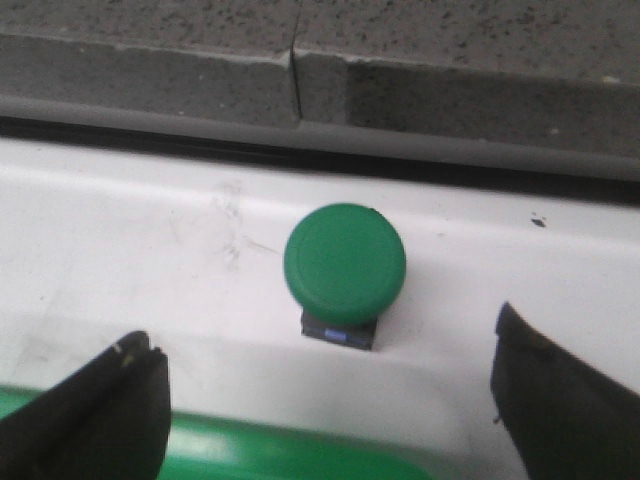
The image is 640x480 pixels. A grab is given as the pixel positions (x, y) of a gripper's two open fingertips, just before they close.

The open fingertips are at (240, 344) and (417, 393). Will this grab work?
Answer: No

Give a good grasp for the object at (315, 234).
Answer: [[262, 278], [427, 293]]

